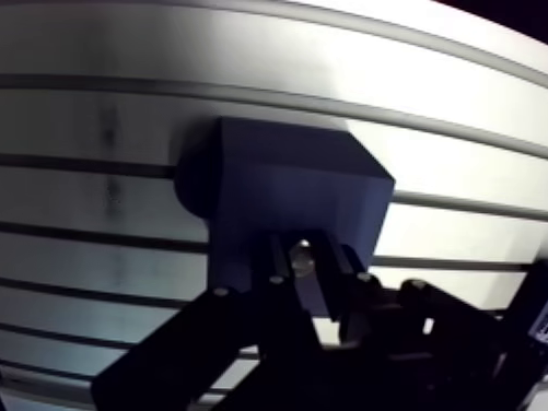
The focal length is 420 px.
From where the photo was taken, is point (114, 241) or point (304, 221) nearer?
point (304, 221)

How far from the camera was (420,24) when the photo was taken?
0.213 m

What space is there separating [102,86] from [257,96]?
88mm

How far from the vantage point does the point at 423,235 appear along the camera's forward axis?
0.920 ft

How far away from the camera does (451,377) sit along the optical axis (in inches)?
3.50

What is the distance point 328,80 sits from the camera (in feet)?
0.733

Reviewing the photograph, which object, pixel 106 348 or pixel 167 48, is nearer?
pixel 167 48

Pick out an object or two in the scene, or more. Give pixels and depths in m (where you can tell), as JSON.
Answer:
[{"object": "bolt", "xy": [302, 261]}, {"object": "dark blue block", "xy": [302, 175], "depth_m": 0.172}]

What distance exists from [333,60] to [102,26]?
0.411ft

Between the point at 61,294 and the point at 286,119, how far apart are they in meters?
0.199

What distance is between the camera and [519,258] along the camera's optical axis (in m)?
0.306

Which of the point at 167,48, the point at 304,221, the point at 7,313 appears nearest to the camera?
the point at 304,221

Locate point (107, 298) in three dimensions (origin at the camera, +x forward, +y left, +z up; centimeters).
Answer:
(27.8, 11.8, -6.7)

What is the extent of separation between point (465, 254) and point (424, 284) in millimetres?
187

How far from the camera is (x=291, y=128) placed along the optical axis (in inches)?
8.81

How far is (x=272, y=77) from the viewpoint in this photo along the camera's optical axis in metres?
0.219

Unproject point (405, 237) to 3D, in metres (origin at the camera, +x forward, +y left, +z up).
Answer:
(0.279, -0.091, -0.022)

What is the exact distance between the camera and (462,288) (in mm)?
312
